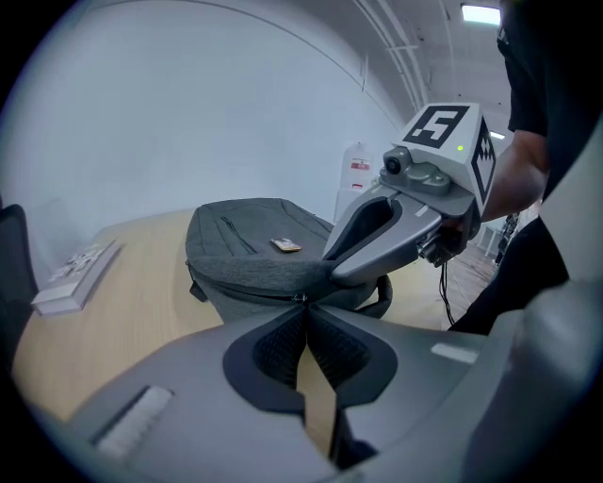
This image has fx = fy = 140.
<question>Find the depth of the point at (252, 115). Answer in inches.</question>
<answer>about 26 in</answer>
<question>Please tell me the depth of the point at (174, 272) as seen from the camera. Answer in inches.</question>
<answer>about 9 in</answer>
<question>Is the point at (382, 197) or is the point at (294, 177) the farther one from the camera?</question>
<answer>the point at (294, 177)</answer>
